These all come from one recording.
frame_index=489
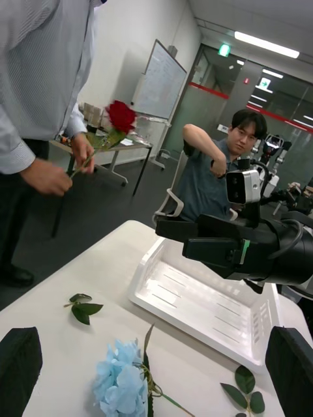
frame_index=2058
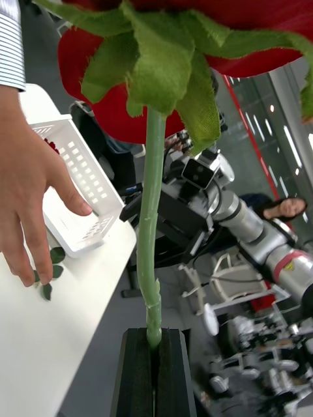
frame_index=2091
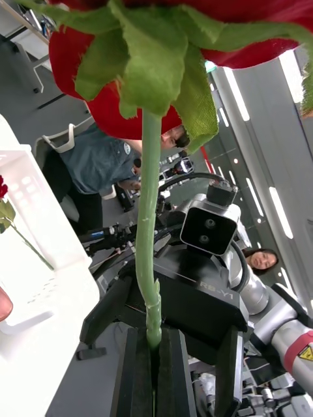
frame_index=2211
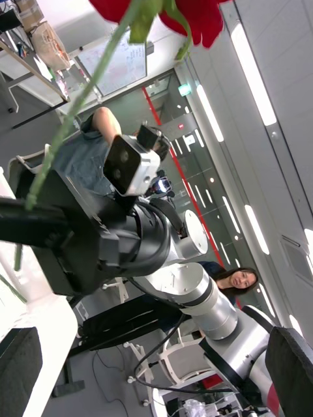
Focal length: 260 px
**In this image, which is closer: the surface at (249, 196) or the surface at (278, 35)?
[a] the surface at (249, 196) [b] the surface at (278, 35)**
b

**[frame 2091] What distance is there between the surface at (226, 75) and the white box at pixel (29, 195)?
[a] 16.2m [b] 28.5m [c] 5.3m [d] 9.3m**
c

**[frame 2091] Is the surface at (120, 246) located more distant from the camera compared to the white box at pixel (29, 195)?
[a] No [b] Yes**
b

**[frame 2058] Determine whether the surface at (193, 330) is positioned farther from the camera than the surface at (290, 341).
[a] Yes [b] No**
a

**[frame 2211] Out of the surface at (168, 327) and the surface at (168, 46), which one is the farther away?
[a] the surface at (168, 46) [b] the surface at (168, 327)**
a

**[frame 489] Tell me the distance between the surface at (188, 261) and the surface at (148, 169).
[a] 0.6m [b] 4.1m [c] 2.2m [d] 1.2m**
b

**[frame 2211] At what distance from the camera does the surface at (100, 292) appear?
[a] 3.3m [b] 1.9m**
a

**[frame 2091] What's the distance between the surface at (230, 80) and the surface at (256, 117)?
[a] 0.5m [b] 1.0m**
b

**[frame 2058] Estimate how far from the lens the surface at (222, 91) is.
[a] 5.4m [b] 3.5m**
a

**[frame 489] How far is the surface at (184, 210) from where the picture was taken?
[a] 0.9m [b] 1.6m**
b

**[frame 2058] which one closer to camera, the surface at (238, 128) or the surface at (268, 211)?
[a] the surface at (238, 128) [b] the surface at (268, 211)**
b

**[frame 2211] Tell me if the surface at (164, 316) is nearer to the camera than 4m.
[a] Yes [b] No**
a

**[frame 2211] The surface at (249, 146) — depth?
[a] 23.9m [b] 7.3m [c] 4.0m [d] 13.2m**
c

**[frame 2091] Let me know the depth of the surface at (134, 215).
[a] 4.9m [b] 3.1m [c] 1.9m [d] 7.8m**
a

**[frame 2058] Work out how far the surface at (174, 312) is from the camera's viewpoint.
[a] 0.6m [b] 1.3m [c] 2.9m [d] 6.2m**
c

